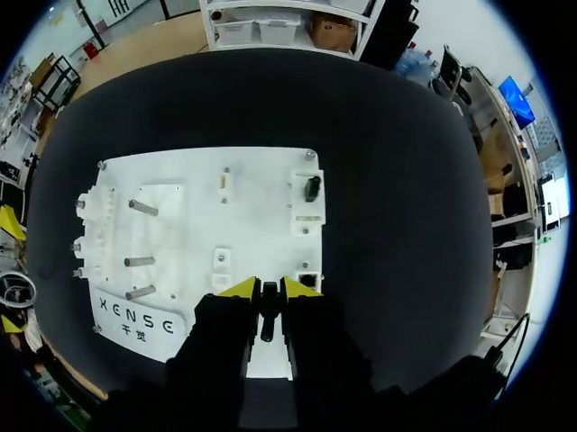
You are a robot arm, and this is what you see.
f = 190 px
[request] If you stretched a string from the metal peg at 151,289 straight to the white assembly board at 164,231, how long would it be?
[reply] 6.1 cm
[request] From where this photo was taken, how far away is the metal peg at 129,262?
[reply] 11.8 cm
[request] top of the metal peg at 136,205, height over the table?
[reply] 5.3 cm
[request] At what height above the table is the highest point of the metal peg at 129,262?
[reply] 5.2 cm
